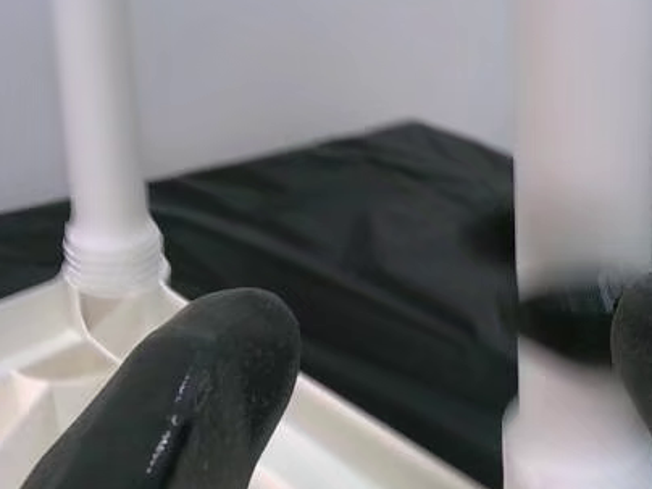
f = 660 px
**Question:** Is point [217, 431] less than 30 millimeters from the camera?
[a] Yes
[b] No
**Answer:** b

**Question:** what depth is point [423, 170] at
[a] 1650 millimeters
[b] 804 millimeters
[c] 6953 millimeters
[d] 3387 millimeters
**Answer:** b

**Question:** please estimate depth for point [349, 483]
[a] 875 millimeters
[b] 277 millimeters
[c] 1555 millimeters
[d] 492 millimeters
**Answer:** b

